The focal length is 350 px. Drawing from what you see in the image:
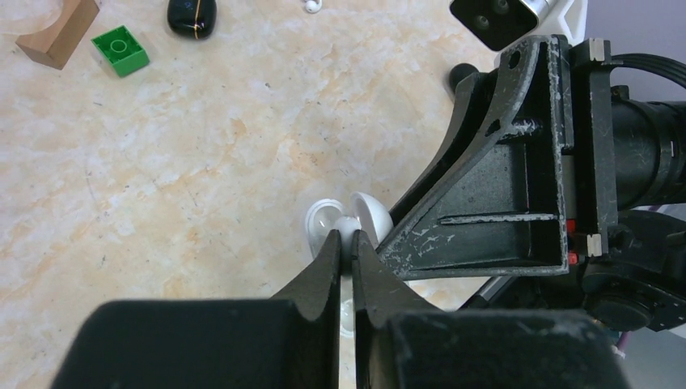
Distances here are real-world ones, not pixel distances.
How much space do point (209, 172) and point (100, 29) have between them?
18.0 cm

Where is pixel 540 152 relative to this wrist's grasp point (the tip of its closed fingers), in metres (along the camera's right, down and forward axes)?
(0.083, -0.037, 0.000)

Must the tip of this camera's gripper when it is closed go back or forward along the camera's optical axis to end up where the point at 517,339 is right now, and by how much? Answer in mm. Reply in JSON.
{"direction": "back", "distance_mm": 118}

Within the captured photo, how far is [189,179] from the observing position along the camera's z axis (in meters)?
0.323

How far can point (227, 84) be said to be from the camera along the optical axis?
35.7 cm

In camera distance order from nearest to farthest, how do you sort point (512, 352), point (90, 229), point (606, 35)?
point (512, 352) → point (90, 229) → point (606, 35)

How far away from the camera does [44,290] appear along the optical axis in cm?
27.3

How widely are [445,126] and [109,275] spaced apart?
0.366m

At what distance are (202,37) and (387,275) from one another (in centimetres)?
35.7

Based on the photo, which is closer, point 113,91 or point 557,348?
point 557,348

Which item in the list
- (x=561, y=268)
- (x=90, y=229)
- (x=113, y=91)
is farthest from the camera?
(x=113, y=91)

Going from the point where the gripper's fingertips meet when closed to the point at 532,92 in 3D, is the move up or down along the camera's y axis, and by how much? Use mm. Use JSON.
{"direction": "up", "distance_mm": 63}

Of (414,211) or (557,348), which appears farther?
(414,211)

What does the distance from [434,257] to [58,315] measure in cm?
29.9

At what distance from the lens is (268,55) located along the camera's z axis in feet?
1.237

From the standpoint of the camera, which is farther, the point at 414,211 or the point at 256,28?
the point at 256,28

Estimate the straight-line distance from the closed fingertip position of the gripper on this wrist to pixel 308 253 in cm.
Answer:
19.1

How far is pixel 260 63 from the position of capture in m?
0.372

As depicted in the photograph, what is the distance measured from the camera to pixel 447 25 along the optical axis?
1.490 ft

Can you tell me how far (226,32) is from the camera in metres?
0.372

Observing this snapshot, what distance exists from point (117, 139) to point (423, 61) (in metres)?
0.342

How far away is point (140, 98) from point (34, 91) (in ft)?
0.279

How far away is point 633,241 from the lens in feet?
0.867

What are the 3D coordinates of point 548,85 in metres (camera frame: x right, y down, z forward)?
(0.083, -0.045, 0.144)

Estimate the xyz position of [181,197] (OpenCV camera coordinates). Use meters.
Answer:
(-0.152, 0.003, 0.317)

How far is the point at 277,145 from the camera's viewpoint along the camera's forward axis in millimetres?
353

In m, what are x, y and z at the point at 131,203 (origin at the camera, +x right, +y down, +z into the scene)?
(-0.191, 0.008, 0.305)
